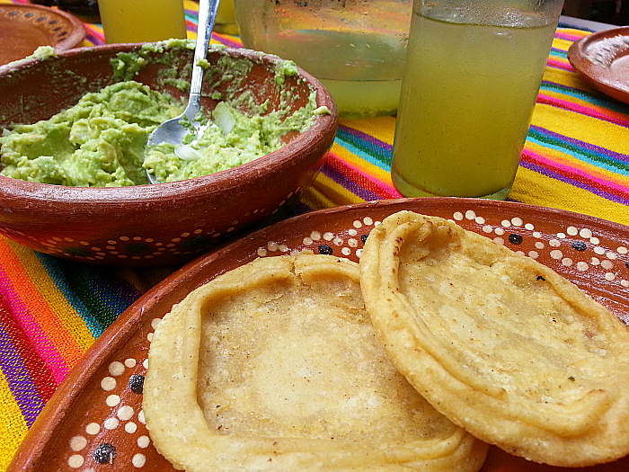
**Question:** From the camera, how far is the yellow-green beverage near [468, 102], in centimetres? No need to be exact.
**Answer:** 35 cm

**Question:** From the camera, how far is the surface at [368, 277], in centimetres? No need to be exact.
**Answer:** 28 cm

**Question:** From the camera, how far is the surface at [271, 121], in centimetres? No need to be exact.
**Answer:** 41 cm

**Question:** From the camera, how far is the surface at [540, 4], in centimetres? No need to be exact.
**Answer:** 33 cm

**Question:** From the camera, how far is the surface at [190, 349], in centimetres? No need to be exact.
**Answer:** 27 cm

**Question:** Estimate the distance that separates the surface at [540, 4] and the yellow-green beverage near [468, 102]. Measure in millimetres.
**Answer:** 56 mm

